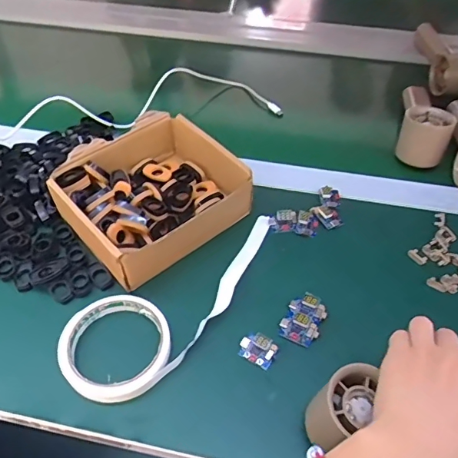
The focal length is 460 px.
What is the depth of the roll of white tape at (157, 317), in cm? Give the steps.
Opposite edges: (56, 349), (262, 243)
Real span ~ 21.8 cm
Span in the image = sqrt((262 - 56)**2 + (349 - 243)**2) = 232 px
Depth = focal length * real span / span in the image = 460 * 21.8 / 232 = 43.2 cm
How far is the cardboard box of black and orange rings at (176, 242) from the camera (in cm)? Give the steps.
Opposite edges: (81, 239), (222, 145)
Real span ~ 18.2 cm
Span in the image = sqrt((222 - 81)**2 + (239 - 145)**2) = 169 px
Depth = focal length * real span / span in the image = 460 * 18.2 / 169 = 49.5 cm
